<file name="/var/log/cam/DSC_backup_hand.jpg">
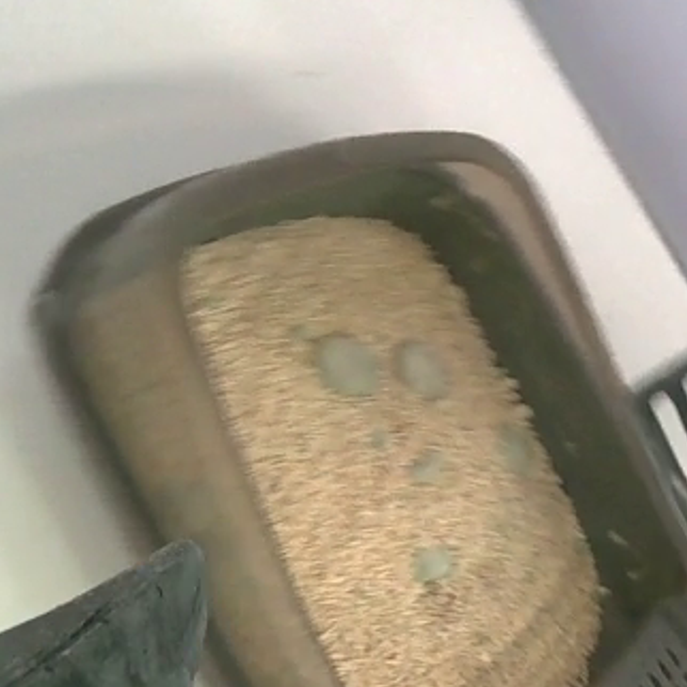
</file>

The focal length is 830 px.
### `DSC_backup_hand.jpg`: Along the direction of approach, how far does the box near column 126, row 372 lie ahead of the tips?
0.127 m

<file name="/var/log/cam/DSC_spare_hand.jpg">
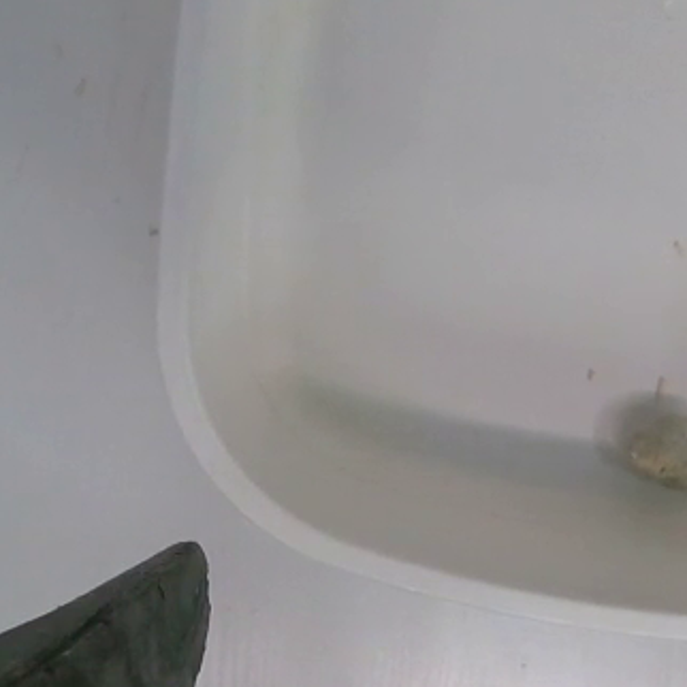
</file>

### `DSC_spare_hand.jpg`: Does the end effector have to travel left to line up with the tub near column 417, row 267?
yes

